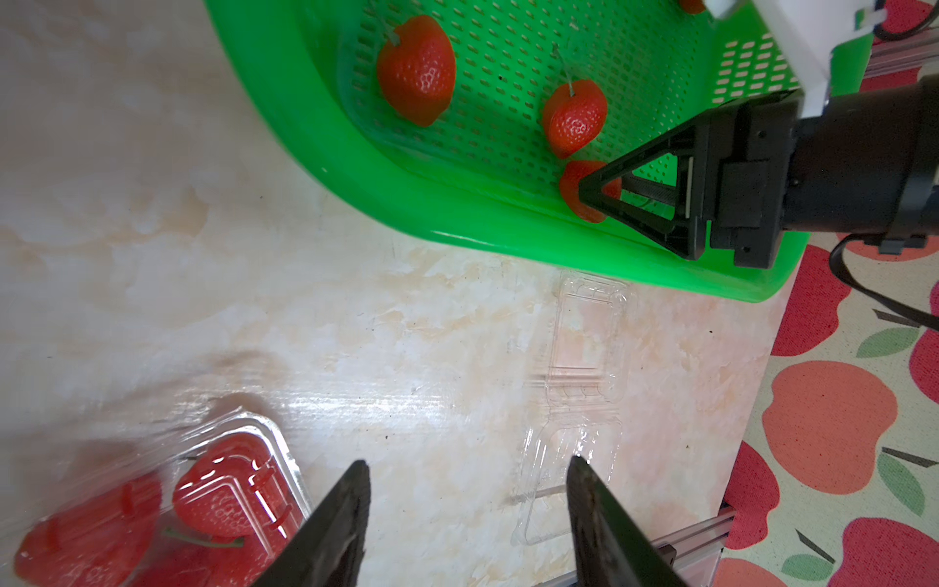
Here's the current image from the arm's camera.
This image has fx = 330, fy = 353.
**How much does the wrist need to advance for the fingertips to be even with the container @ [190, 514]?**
Approximately 2.3 cm

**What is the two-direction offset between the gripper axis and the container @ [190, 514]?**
11.8 cm to the left; 5.8 cm down

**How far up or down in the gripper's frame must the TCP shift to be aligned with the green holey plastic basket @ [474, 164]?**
6.0 cm up

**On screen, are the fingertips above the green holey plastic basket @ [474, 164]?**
No

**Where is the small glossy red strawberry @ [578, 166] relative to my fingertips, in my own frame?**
8.0 cm to the right; 5.6 cm up; 17.7 cm forward

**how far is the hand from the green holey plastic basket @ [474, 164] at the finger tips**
Approximately 16.6 cm

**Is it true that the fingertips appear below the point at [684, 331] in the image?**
Yes

